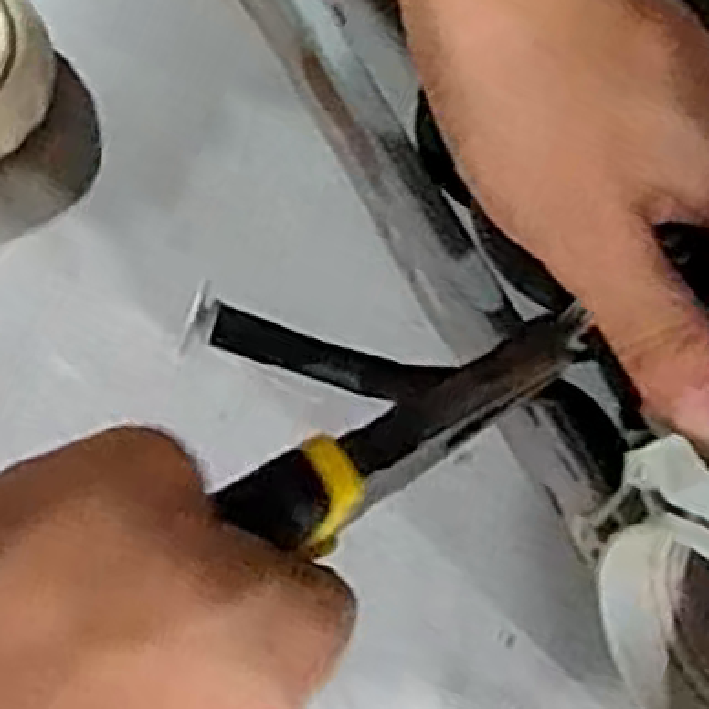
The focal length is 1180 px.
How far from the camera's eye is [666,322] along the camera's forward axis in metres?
0.239

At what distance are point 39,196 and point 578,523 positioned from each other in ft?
0.867

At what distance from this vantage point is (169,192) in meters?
0.446

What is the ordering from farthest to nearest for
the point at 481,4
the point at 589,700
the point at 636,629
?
the point at 589,700
the point at 636,629
the point at 481,4

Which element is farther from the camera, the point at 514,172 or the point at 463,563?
the point at 463,563

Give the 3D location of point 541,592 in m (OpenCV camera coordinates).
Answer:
(0.064, 0.082, 0.402)

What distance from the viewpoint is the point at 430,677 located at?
0.398m

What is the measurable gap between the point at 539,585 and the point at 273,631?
0.218m

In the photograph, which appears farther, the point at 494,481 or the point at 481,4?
the point at 494,481

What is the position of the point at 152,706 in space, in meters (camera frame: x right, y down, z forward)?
(-0.030, 0.053, 0.177)

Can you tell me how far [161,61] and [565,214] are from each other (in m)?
0.267

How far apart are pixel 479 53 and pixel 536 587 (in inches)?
8.94

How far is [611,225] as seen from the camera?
0.763ft

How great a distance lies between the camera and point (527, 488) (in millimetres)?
410

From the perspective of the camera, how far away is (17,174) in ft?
1.481

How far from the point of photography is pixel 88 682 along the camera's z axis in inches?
6.66

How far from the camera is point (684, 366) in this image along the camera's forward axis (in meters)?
0.242

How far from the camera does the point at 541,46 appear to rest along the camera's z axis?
22.4cm

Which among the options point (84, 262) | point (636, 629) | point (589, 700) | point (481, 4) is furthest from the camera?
point (84, 262)

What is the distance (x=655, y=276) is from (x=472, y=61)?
5.6cm

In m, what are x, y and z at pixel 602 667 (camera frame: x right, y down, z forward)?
(0.084, 0.106, 0.395)

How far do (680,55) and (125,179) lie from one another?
263mm

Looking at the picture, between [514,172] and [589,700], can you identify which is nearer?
[514,172]
